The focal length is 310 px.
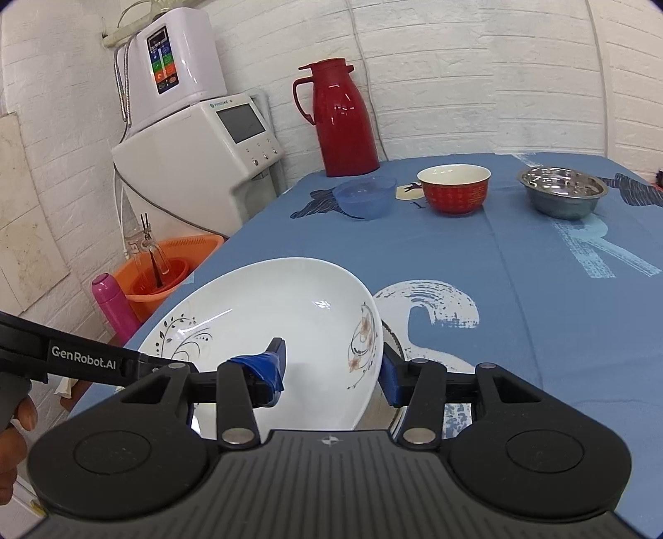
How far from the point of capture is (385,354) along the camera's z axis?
11.6 centimetres

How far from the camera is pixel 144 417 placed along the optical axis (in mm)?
55

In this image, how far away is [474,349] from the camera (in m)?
0.210

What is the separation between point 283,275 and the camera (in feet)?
0.659

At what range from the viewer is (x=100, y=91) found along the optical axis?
69.1 cm

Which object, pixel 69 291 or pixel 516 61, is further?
pixel 69 291

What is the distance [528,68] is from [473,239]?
0.605 meters

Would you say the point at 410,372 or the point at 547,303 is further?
the point at 547,303

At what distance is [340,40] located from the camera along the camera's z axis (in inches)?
25.09

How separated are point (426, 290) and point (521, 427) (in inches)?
9.37

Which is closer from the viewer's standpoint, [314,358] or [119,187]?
[314,358]

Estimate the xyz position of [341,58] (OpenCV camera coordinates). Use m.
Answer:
(0.025, -0.499, 0.606)

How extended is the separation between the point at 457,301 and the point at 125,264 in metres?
0.854

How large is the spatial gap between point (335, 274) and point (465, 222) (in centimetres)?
28.0

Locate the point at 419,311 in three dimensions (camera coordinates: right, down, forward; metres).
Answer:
(0.077, 0.036, 0.262)

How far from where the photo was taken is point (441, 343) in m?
0.224

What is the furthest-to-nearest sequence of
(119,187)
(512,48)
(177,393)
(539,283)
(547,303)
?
(119,187), (512,48), (539,283), (547,303), (177,393)

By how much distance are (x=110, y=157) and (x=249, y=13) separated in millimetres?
631

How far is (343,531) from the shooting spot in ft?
0.110

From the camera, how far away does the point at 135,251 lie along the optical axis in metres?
0.658

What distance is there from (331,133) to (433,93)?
285mm

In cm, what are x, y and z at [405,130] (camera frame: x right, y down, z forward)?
(19.4, -36.3, 73.3)

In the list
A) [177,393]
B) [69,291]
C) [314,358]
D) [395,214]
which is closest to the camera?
[177,393]
